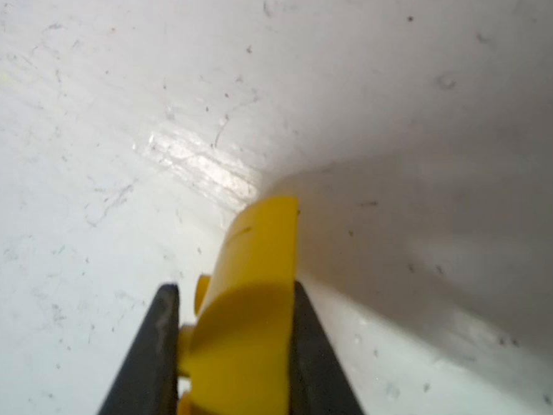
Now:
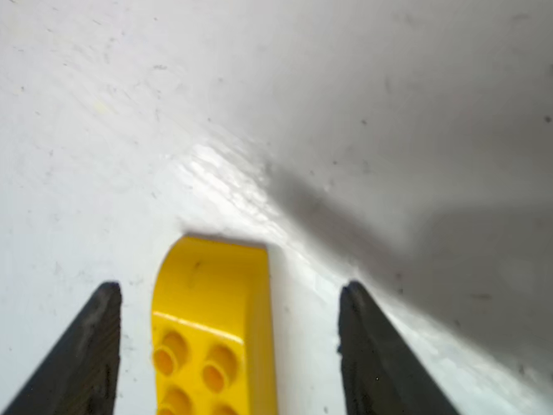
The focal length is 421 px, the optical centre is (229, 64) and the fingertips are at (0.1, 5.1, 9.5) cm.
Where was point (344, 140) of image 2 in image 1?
[233, 71]
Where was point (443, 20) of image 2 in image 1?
out of view
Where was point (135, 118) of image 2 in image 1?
[37, 83]
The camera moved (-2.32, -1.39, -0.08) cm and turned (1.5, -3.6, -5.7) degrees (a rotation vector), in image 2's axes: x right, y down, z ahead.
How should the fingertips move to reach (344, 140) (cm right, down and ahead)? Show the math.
Match in image 1: (233, 71)
Lens distortion: small
With the camera's turn undone = (233, 71) rotated by (-1.5, 3.6, 5.7) degrees = (258, 84)
Disparity in x = 258 - 344 = -86 px
Pixels from centre = 258 - 229 = 29 px
Depth = (focal length × move right - pixels from centre × move ahead) / disparity = (421 × (-2.32) - 29 × (-0.08)) / (-86) = (-976.72 - (-2.32)) / (-86) = -974.4 / (-86) = 11.3 cm
Right of the camera = (x - centre x) × depth / focal length = (344 - 229) × 11.3 / 421 = 3.1 cm
Down from the camera = (y - centre y) × depth / focal length = (140 - 64) × 11.3 / 421 = 2.0 cm
Offset = (right, down, depth) - fingertips = (3.1, 2.0, 11.3) - (0.1, 5.1, 9.5) = (3.0, -3.1, 1.8) cm
Would closing now pinch that exact spot? no
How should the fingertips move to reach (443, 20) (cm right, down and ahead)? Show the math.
Match in image 1: out of view, so can't triangulate
Depth by eye ≈ 10.0 cm
Right of the camera = (x - centre x) × depth / focal length = (443 - 229) × 10.0 / 421 = 5.1 cm
Down from the camera = (y - centre y) × depth / focal length = (20 - 64) × 10.0 / 421 = -1.0 cm
Offset = (right, down, depth) - fingertips = (5.1, -1.0, 10.0) - (0.1, 5.1, 9.5) = (5.0, -6.1, 0.5) cm
Would closing now pinch that exact spot? no
